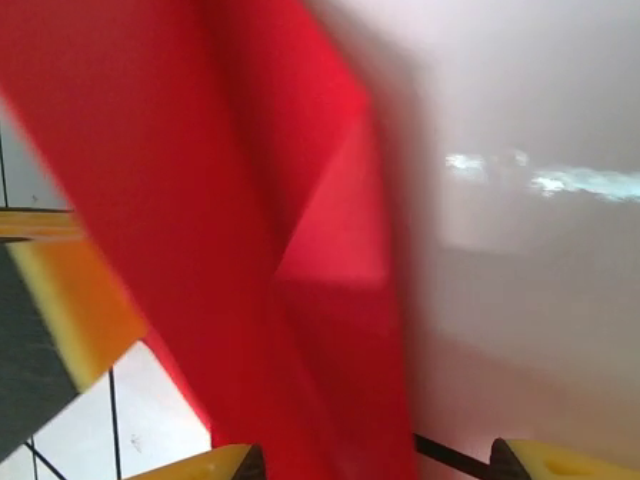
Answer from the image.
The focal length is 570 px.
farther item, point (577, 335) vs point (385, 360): Point (385, 360).
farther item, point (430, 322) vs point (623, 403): Point (430, 322).
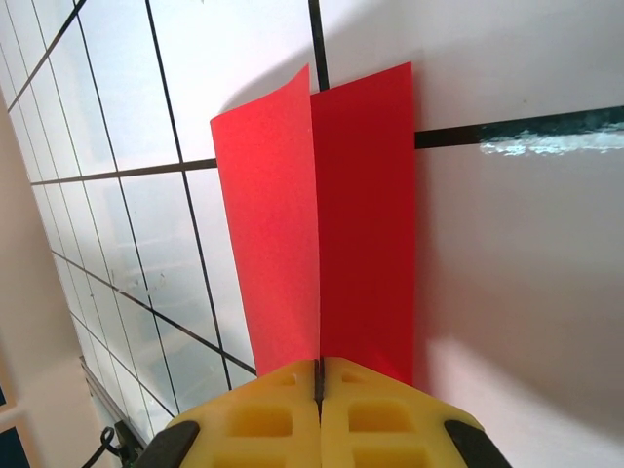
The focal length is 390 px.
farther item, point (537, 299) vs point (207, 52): Point (207, 52).
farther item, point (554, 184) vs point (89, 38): Point (89, 38).
